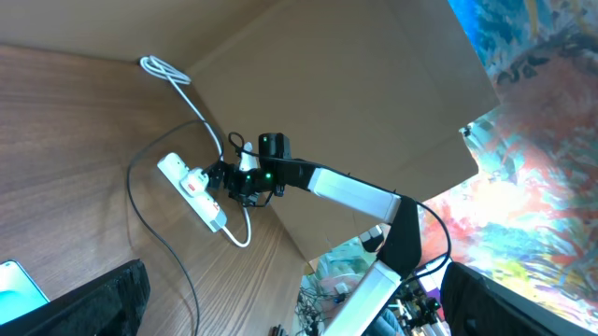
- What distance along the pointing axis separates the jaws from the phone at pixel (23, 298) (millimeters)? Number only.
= 161
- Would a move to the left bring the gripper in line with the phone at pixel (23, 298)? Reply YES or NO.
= YES
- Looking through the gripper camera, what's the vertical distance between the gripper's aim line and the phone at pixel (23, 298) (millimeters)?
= down: 200
